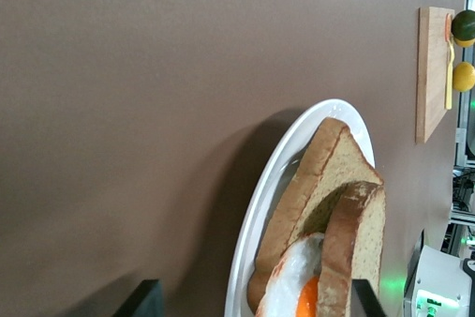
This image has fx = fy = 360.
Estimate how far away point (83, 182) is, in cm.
13.4
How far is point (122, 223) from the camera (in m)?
0.149
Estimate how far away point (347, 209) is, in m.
0.220
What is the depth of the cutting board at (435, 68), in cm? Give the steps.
Actual size ≈ 24.1 cm
Edges: (433, 132), (437, 8)
Size in the image = √((437 - 433)² + (132 - 8)²) = 124 px
Distance from the camera = focal length · actual size / size in the image = 360 · 24.1 / 124 = 70.0 cm
